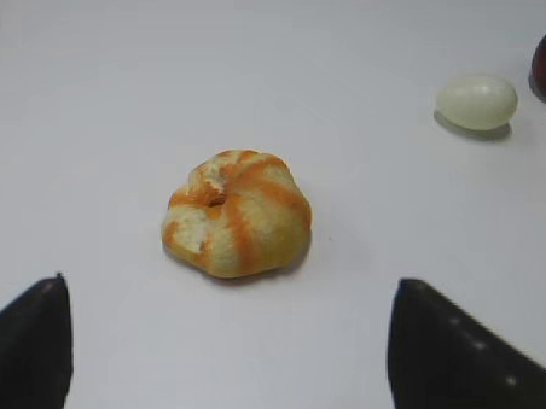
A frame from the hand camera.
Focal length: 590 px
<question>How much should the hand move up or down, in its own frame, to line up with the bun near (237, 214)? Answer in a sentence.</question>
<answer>The up/down move of the end effector in its own frame that lines it up with the bun near (237, 214) is 9.8 centimetres down.</answer>
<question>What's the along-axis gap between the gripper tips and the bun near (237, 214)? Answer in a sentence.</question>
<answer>The approach depth from the fingertips to the bun near (237, 214) is about 26.3 centimetres.</answer>
